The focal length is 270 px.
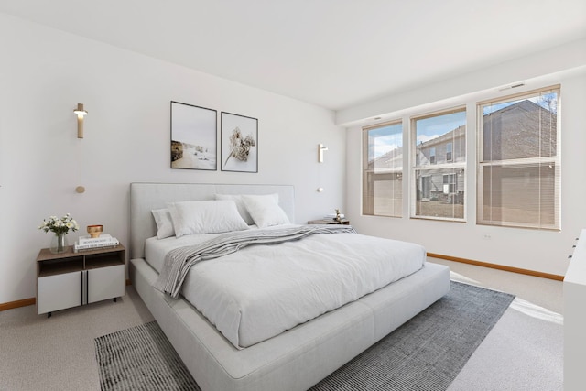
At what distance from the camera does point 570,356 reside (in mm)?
615

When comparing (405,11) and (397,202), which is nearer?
(405,11)

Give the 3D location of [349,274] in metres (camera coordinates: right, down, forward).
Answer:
(0.39, 0.55, 1.89)

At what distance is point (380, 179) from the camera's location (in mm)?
5230

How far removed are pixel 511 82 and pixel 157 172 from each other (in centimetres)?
449

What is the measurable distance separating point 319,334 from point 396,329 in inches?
40.5

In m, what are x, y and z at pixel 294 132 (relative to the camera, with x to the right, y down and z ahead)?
(0.02, -1.11, 4.76)

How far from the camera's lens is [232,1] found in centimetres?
230

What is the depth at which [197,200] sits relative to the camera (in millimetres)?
3436

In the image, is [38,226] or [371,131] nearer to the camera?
[38,226]

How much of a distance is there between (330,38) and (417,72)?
5.06 ft

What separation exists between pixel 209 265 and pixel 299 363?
0.87m

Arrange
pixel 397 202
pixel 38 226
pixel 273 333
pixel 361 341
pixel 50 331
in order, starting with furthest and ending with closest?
pixel 397 202 > pixel 38 226 > pixel 50 331 > pixel 361 341 > pixel 273 333

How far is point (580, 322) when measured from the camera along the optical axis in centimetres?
61

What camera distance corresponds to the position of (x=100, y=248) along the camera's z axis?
2.59 m

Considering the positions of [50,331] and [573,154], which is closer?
[50,331]

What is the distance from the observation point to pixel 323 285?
5.61ft

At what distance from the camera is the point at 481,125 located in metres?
3.96

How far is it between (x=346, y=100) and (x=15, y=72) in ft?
14.0

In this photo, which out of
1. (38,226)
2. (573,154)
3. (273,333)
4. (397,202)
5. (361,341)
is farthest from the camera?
(397,202)

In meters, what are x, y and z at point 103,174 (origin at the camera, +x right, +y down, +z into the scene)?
(-2.07, -0.23, 2.97)

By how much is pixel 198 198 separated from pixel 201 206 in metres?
0.43

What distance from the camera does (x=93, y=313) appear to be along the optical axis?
96.5 inches
